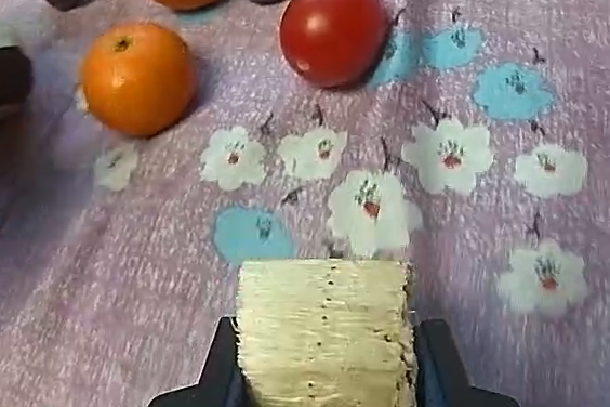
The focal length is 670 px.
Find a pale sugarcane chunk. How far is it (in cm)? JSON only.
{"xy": [321, 329], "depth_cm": 10.3}
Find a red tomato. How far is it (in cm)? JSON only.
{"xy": [333, 26], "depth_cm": 17.6}
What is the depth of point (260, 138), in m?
0.186
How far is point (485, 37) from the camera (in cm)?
19.1
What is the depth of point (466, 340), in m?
0.140
